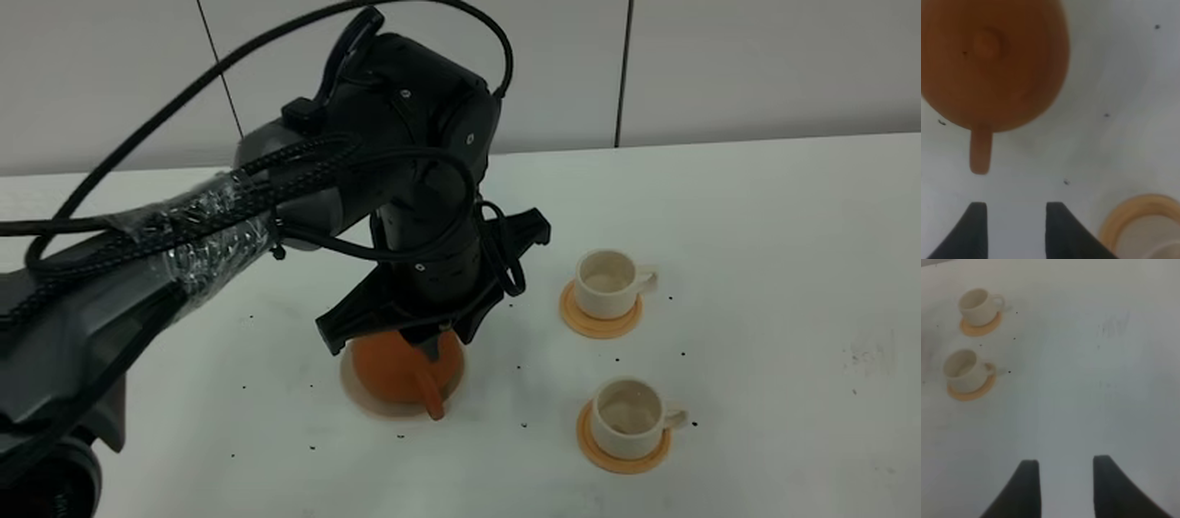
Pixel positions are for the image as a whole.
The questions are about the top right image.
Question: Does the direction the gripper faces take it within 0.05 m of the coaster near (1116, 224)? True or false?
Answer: False

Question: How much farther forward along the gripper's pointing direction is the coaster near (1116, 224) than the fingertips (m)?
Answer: Roughly 0.099 m

